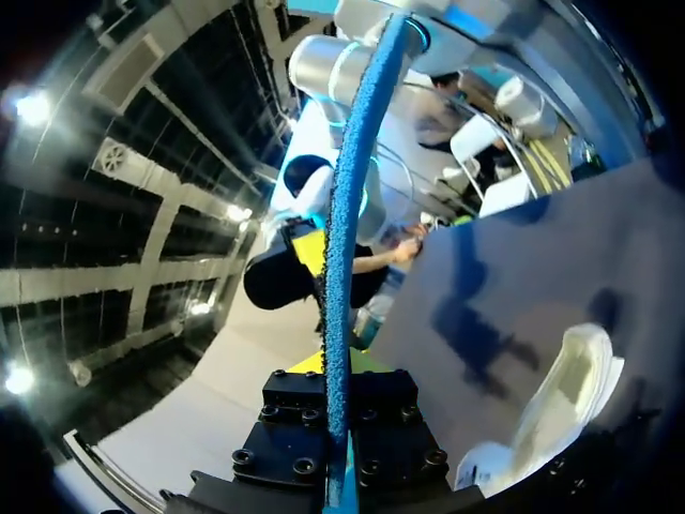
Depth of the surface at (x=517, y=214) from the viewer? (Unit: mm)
Around 410 mm
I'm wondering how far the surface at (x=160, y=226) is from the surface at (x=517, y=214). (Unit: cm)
Around 491.0 cm
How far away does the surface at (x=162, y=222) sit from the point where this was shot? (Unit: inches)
Around 131.0 in
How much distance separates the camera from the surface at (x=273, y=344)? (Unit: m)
Around 2.459 m
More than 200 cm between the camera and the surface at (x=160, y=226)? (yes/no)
Yes
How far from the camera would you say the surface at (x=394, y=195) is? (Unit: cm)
Around 208.5 cm
